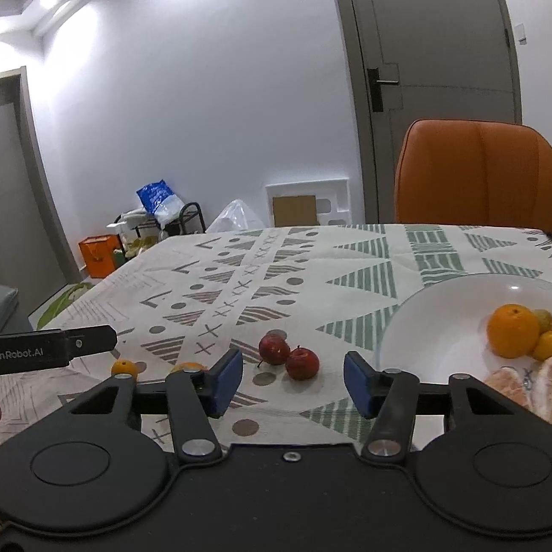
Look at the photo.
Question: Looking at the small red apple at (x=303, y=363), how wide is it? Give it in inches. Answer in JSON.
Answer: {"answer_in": 1.0}

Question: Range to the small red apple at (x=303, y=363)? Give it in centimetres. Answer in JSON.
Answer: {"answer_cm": 22.7}

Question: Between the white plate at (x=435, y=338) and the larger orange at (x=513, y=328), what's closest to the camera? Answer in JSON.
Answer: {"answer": "larger orange"}

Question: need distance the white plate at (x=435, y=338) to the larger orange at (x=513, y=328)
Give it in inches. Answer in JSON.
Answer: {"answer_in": 2.4}

